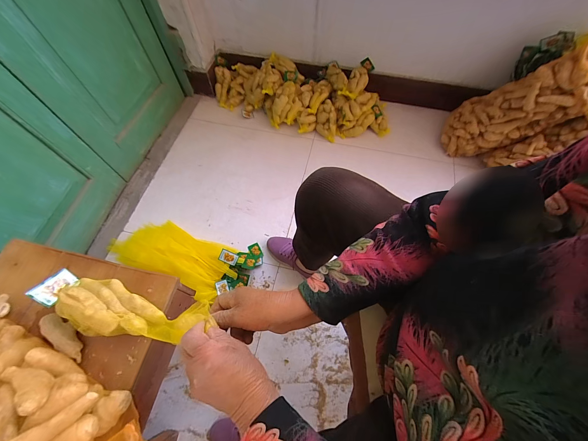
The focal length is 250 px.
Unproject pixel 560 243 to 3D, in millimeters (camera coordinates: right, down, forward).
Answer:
(176, 15, 167)

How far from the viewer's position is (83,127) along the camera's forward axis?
818mm

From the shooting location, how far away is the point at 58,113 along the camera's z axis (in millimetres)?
739

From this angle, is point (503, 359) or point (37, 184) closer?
point (503, 359)

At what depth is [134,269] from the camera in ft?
1.516

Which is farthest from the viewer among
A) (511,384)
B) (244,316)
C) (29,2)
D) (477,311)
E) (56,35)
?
(56,35)

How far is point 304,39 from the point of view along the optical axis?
122.7 cm

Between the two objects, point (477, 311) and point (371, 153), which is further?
point (371, 153)

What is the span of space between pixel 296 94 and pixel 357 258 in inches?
38.42

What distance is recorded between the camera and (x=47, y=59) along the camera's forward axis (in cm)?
68.5

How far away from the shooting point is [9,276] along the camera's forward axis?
0.468 metres

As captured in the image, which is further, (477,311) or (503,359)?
(477,311)

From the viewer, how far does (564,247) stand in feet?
0.534

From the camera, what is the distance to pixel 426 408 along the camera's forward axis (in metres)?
0.221

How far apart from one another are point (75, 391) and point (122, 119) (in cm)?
92.4

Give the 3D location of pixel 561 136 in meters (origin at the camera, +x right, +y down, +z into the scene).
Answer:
(0.859, -0.269, 0.813)

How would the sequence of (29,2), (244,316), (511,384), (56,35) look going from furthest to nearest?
(56,35) → (29,2) → (244,316) → (511,384)

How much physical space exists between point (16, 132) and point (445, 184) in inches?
55.57

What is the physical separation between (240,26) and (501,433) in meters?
1.460

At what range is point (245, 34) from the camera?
1.192 meters

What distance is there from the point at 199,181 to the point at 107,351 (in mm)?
748

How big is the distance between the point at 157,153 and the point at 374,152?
0.952 meters

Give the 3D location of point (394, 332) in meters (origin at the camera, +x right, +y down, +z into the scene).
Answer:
(0.155, 0.174, 0.392)
